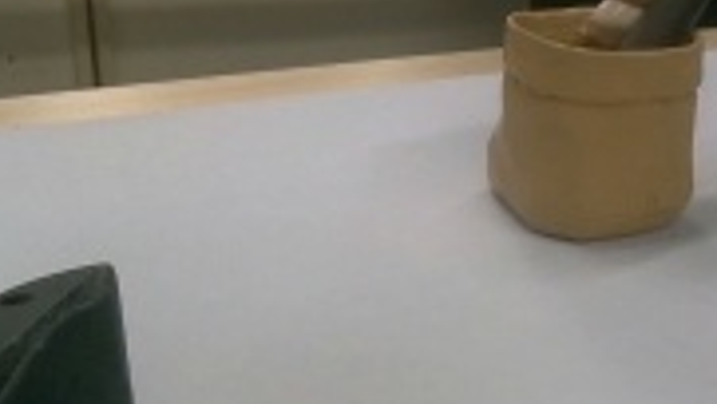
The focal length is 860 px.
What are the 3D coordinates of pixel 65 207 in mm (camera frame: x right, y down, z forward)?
(-110, 3, 338)

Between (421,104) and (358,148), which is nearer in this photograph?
(358,148)

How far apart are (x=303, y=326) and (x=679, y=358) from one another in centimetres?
12.1

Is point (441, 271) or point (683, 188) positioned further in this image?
point (683, 188)

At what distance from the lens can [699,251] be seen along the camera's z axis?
1.082 feet

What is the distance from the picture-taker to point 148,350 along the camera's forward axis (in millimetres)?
262

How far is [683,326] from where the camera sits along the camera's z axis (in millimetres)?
282

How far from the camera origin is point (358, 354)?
263mm

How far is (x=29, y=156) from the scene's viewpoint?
1.236ft

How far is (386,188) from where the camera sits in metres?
0.367

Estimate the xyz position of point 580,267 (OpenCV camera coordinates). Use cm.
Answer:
(8.3, 2.4, 31.4)

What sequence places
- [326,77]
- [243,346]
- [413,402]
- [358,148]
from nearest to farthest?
[413,402] < [243,346] < [358,148] < [326,77]

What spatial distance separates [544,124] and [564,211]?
3.5cm

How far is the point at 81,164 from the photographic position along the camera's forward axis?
37.4 cm

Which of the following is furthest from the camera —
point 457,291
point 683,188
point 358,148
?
point 358,148

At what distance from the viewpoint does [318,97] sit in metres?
0.454

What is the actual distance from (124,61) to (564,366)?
4.566ft

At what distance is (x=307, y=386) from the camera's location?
0.816 feet

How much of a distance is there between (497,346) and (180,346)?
0.319 ft

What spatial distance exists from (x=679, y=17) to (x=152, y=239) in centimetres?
21.7

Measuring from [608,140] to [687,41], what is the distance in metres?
0.059

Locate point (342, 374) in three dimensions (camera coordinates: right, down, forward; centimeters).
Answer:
(-0.4, 5.1, 25.4)

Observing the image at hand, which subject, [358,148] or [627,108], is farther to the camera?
[358,148]
